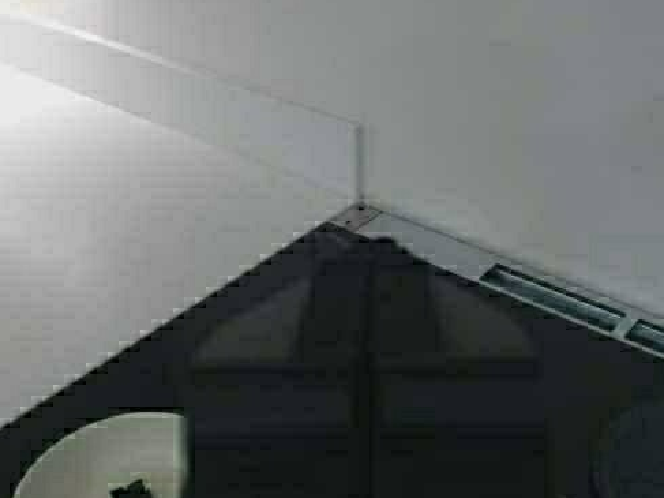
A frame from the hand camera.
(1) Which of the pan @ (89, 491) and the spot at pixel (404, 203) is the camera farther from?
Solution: That's the spot at pixel (404, 203).
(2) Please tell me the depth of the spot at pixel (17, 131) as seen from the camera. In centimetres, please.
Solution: Approximately 129.1 centimetres.
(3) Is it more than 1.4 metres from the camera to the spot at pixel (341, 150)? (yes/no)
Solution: no
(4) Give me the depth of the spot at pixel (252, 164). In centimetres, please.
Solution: Estimated at 116.2 centimetres.
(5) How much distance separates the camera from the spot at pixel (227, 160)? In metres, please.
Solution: I'd estimate 1.180 metres.
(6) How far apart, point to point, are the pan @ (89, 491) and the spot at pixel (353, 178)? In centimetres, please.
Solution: About 49.3 centimetres.
